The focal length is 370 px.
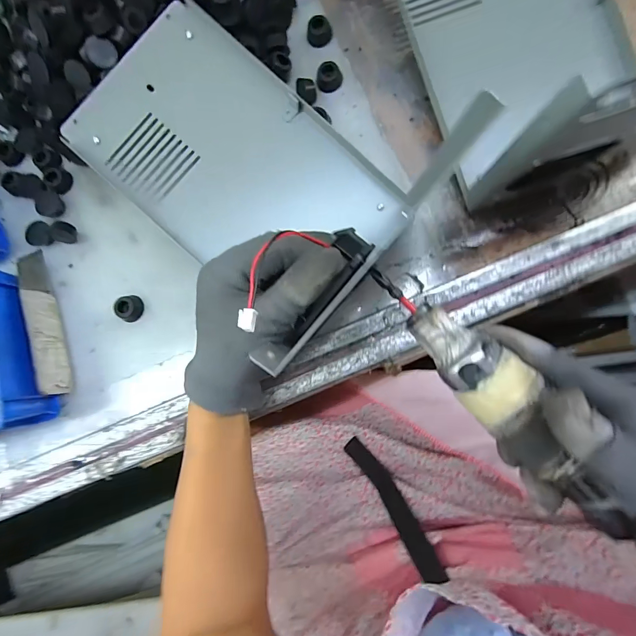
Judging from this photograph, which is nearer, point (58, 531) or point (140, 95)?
point (140, 95)

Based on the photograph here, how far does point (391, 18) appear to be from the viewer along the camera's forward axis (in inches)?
13.51

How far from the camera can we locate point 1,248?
0.354 m

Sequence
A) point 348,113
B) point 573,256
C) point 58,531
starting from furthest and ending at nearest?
point 58,531
point 348,113
point 573,256

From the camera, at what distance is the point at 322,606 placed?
0.368m

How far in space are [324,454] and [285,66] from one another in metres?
0.412

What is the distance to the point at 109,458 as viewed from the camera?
1.079ft

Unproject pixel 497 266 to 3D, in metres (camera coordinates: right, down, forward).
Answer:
(0.150, -0.043, 0.308)

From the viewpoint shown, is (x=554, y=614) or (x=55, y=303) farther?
(x=55, y=303)

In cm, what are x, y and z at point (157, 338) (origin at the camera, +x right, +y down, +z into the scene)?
(-14.7, 1.8, 34.0)

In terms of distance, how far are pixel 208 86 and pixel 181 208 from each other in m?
0.103

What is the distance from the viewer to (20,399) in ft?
0.987

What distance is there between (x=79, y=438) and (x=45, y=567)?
856 millimetres

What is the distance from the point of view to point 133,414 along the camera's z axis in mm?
330

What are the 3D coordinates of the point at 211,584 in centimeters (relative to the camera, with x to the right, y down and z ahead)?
(-7.5, 18.7, 25.9)

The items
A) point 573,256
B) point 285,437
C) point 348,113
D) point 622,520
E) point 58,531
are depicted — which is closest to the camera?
point 622,520

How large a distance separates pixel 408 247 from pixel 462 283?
0.177 feet

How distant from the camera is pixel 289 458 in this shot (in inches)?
18.28

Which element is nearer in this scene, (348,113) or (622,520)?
(622,520)

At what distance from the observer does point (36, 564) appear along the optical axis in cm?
88.6

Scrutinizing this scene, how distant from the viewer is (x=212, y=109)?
12.17 inches

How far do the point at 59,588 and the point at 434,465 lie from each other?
3.343 ft

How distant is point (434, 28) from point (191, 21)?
0.203 metres
